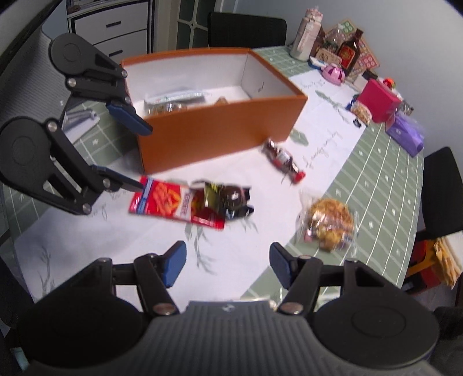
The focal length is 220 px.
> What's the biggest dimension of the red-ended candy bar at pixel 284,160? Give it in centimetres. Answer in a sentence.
At full length, the red-ended candy bar at pixel 284,160 measures close to 9.9 cm.
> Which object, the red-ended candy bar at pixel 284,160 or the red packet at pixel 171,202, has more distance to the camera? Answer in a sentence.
Of the pair the red-ended candy bar at pixel 284,160 and the red packet at pixel 171,202, the one farther out is the red-ended candy bar.
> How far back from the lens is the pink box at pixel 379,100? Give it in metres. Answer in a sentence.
Along the camera's viewing axis, the pink box at pixel 379,100 is 0.558 m out.
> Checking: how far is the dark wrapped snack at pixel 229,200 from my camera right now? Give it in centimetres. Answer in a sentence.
In this image, the depth of the dark wrapped snack at pixel 229,200 is roughly 31.1 cm.
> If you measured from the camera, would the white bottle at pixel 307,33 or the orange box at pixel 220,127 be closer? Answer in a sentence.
Of the white bottle at pixel 307,33 and the orange box at pixel 220,127, the lower depth value goes to the orange box.
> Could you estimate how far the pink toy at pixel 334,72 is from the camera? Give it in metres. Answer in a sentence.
Relative to the camera, the pink toy at pixel 334,72 sits at a depth of 0.656 m.
